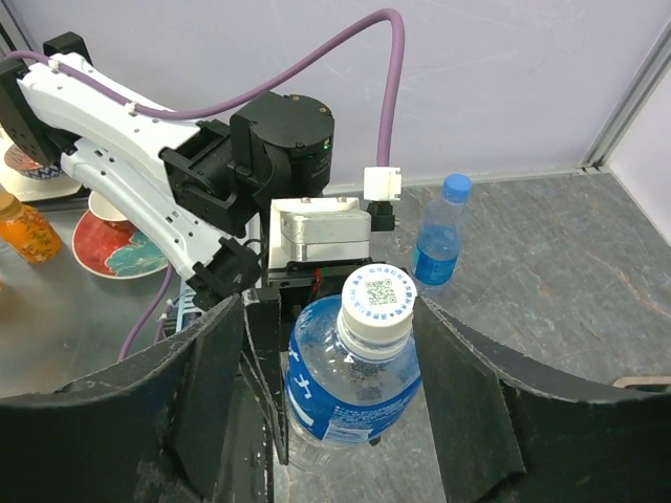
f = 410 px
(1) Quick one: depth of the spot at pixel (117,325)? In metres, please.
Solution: Approximately 0.609 metres.
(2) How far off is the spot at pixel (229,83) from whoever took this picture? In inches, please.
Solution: Approximately 26.2 inches.
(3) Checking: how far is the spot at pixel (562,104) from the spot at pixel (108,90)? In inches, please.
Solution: Approximately 30.5 inches.
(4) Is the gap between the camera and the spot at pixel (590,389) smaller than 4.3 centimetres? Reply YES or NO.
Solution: NO.
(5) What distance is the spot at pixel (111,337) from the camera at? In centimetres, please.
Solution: Approximately 59.7 centimetres.
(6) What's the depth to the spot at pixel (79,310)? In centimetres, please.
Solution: Approximately 62.3 centimetres.
